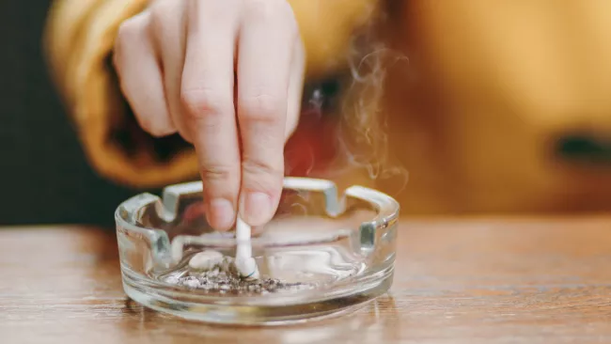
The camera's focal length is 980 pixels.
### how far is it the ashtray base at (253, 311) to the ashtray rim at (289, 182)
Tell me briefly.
Straight-line distance, the ashtray base at (253, 311) to the ashtray rim at (289, 182): 11cm.

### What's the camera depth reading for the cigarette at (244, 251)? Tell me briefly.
The cigarette at (244, 251) lies at roughly 33cm from the camera.

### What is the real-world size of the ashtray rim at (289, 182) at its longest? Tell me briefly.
Along its longest axis, the ashtray rim at (289, 182) measures 12cm.

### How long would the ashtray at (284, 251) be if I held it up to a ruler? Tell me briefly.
Measured end to end, the ashtray at (284, 251) is approximately 10cm.

